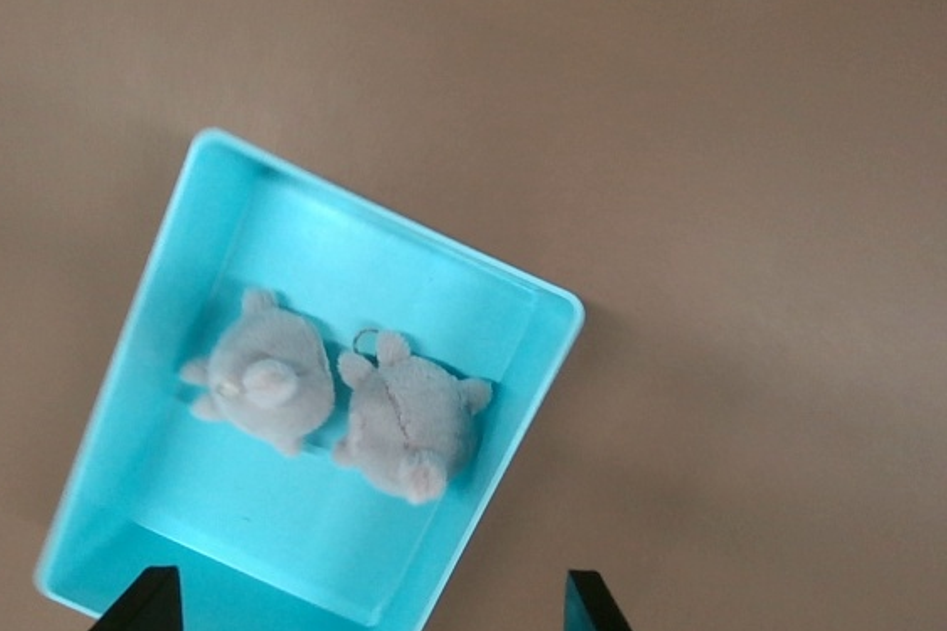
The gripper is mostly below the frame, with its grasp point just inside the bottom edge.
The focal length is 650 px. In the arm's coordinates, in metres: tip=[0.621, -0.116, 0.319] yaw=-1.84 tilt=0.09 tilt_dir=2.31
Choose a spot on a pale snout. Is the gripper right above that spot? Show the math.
Pale snout: pixel (261, 387)
Going straight down, the gripper lands at: (418, 388)
Error right in the picture ≈ -0.095 m
Error up in the picture ≈ 0.007 m
Picture right, in the arm's axes = (cos(yaw), sin(yaw)) = (cos(-1.84), sin(-1.84)) = (-0.266, -0.964)
Picture up, in the arm's axes = (-sin(yaw), cos(yaw)) = (0.964, -0.266)
Move = error right · picture right + error up · picture up = -0.095 · (-0.266, -0.964) + 0.007 · (0.964, -0.266) = (0.032, 0.090) m
Goal = tip + move = (0.621, -0.116) + (0.032, 0.090) = (0.653, -0.026) m
Length of the move = √(0.032² + 0.090²) = 0.096 m
Lined up (within 0.02 m)? 0.096 ≥ 0.02, so no
